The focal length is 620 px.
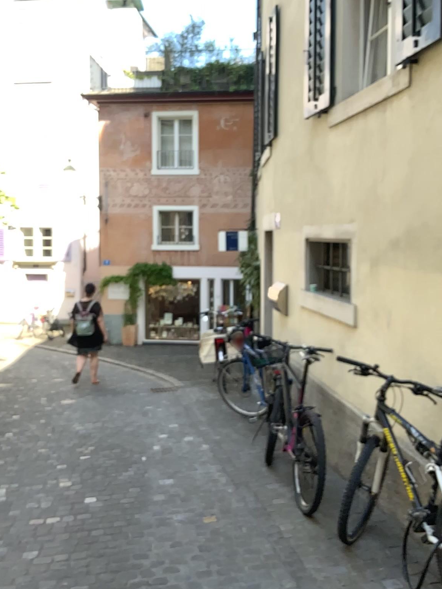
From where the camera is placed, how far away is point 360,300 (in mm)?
4376

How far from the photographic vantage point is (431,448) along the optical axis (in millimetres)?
2962

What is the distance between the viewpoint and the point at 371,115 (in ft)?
13.4

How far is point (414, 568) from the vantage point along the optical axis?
3.16 meters

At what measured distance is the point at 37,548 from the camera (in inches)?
144

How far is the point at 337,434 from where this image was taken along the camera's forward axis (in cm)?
478

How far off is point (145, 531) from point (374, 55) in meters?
3.64

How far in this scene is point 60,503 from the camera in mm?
4367

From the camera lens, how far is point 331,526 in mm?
3816

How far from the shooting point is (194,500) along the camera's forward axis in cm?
434

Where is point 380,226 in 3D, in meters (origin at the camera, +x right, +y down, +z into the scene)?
(1.03, -0.44, 4.00)

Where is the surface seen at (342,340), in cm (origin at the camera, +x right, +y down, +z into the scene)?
(93, 35, 471)

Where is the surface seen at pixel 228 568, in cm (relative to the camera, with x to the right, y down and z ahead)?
(4, 145, 333)
